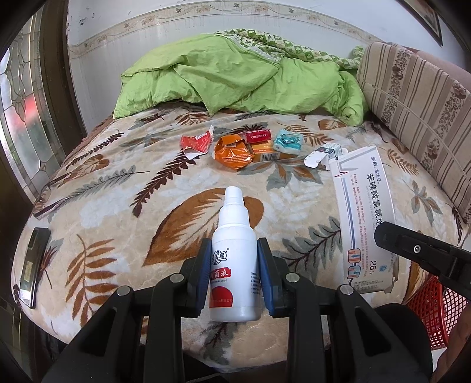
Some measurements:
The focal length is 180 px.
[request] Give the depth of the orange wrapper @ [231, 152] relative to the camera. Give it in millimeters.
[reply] 310 mm
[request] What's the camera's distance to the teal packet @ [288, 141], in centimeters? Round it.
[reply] 34 cm
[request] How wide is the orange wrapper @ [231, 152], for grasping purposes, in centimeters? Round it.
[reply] 6 cm
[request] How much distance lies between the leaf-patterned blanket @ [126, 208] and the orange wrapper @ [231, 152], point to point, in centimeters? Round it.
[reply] 20 cm
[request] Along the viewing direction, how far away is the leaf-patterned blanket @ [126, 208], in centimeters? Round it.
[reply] 25 cm
